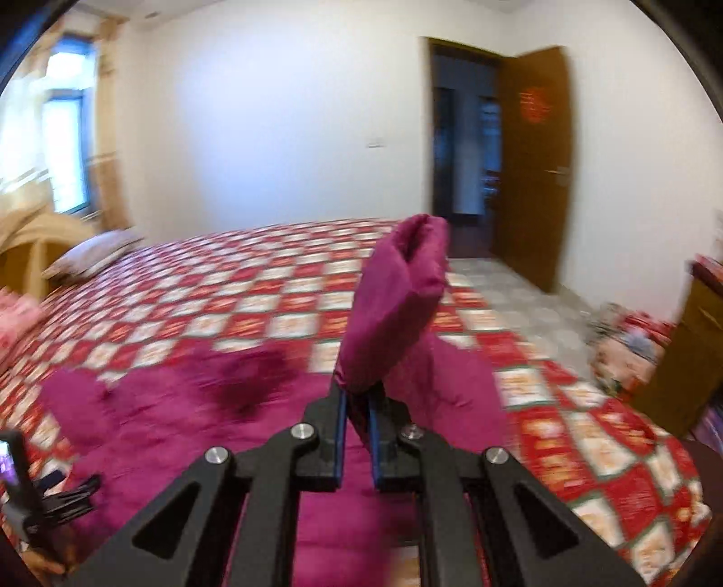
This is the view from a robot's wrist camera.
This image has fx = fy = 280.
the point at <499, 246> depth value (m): 2.40
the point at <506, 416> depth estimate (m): 0.31
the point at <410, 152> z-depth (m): 1.96
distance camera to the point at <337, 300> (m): 0.62
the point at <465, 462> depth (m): 0.07
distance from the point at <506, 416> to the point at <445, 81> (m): 4.30
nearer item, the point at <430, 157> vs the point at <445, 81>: point at <430, 157>
